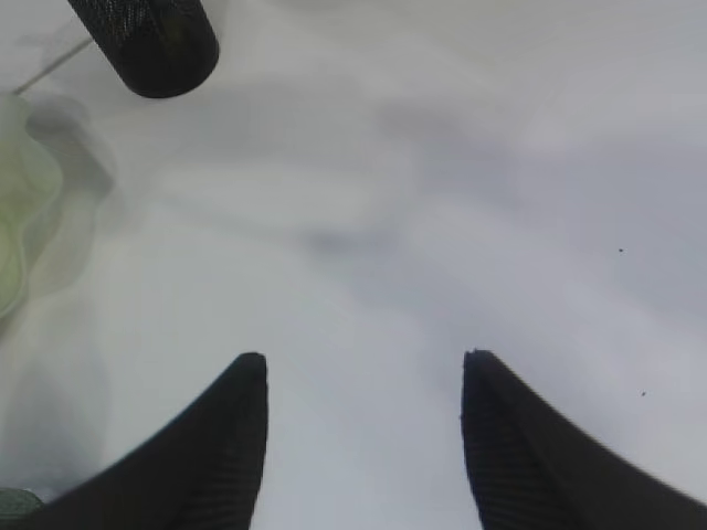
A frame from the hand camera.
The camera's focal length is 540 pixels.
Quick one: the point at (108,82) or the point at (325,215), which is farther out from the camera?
the point at (108,82)
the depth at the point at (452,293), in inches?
12.7 inches
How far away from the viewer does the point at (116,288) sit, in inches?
13.8 inches
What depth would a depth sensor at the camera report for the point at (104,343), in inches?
13.1 inches
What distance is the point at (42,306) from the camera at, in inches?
13.8 inches
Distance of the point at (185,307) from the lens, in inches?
13.3 inches
